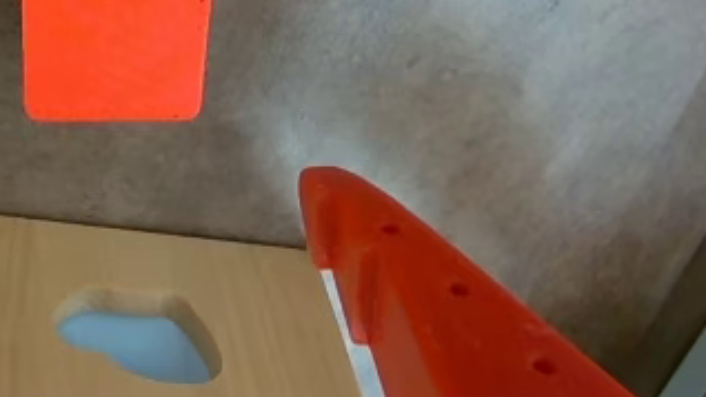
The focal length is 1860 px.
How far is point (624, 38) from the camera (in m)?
0.372
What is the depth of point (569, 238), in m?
0.433
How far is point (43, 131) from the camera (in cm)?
32.5
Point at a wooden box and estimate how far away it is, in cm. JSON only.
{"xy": [12, 280], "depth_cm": 31.6}
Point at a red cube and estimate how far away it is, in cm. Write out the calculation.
Position in the image: (118, 9)
Endpoints: (21, 8), (212, 8)
Apparent size = 212 - 21 = 191 px
True size: about 2.7 cm
Distance from the camera = focal length * true size / apparent size = 1860 * 2.7 / 191 = 26.3 cm
